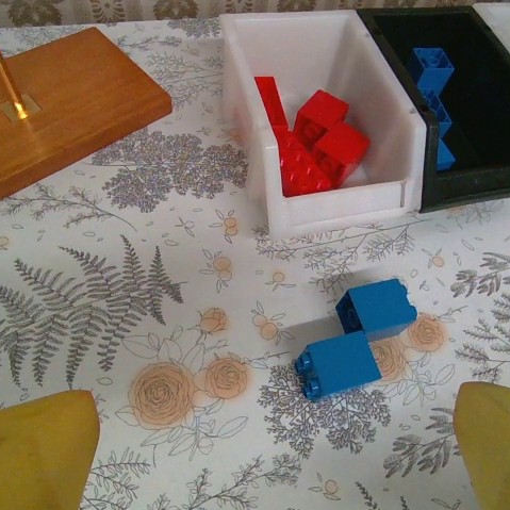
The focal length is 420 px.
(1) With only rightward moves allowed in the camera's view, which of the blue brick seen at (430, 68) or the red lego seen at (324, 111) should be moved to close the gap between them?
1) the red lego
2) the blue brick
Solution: 1
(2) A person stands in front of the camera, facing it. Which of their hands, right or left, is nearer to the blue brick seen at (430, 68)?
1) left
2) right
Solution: 1
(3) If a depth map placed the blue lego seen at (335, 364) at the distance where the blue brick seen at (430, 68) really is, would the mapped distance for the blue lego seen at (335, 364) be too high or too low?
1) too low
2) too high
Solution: 2
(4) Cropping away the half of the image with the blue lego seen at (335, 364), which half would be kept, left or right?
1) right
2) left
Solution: 2
